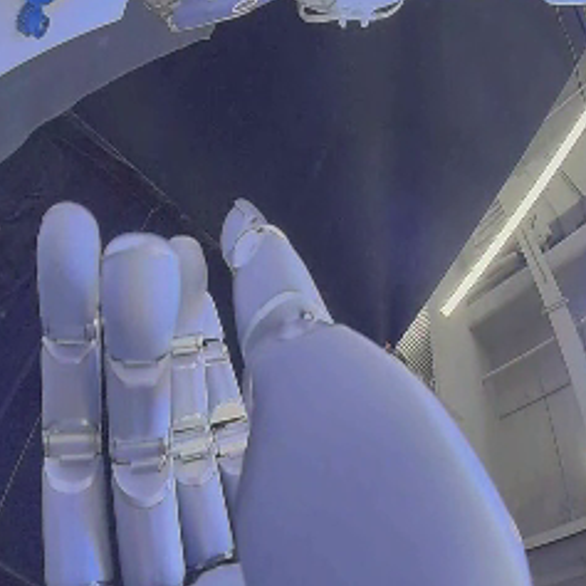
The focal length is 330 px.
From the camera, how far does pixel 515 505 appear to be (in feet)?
5.932

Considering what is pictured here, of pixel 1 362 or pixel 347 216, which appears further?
pixel 347 216

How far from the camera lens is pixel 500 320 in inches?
101.10

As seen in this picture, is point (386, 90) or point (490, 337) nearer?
point (386, 90)

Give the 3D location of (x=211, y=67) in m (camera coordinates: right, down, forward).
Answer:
(-0.196, -0.445, 0.751)

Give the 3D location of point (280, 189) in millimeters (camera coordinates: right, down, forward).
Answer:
(-35, -241, 958)

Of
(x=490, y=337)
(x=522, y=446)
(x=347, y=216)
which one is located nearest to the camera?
(x=347, y=216)

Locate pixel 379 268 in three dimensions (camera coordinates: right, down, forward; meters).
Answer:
(0.308, -0.074, 1.176)

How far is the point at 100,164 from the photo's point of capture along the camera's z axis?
77.8 cm

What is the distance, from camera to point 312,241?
106.2cm

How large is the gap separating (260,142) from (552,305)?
82.71 inches

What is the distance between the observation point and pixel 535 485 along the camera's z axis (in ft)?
5.847

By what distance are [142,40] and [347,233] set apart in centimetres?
78.3

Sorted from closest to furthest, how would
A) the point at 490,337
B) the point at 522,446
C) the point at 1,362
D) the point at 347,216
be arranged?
the point at 1,362 < the point at 347,216 < the point at 522,446 < the point at 490,337

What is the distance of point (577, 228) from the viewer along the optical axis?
2287mm

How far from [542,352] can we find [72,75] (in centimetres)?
292.5

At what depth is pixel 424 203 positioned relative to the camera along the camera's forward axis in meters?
1.091

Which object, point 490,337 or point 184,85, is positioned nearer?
point 184,85

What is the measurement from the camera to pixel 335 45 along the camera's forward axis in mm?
795

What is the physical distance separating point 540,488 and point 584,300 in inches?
47.56

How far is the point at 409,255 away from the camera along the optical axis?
1180 millimetres

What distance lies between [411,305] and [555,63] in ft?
3.186

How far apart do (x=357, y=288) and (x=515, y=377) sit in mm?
1938
